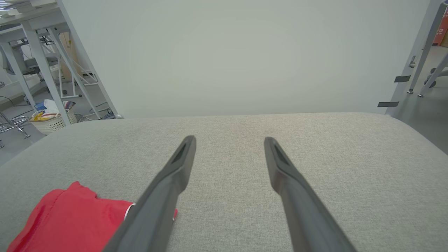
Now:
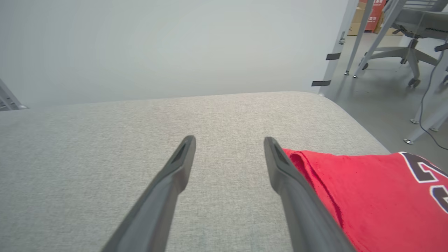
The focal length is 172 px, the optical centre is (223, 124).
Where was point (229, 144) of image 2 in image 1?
[317, 157]
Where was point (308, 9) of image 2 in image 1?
[378, 37]
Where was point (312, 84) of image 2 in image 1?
[378, 105]
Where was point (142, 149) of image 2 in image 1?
[247, 156]
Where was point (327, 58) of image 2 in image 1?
[396, 80]
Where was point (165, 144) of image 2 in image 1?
[263, 153]
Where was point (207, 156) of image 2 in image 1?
[301, 165]
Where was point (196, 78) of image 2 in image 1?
[263, 97]
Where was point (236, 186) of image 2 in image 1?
[333, 190]
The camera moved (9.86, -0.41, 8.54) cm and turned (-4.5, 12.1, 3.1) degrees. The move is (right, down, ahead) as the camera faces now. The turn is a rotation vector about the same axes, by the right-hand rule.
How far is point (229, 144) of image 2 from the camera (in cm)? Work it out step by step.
In image 1: (317, 157)
Lens distortion: small
Corrected for the turn = (317, 157) rotated by (4.5, -12.1, -3.1) degrees = (275, 137)
Parallax in x = 275 - 229 = 46 px
Pixels from centre = 275 - 223 = 52 px
Depth = (focal length * move right - pixels from centre * move ahead) / parallax = (172 * 9.86 - 52 * 8.54) / 46 = (1695.92 - 444.08) / 46 = 1251.84 / 46 = 27.2 cm
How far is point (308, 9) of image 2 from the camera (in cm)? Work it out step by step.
In image 1: (378, 37)
Lens distortion: too large to triangulate
Estimated depth ≈ 47.1 cm
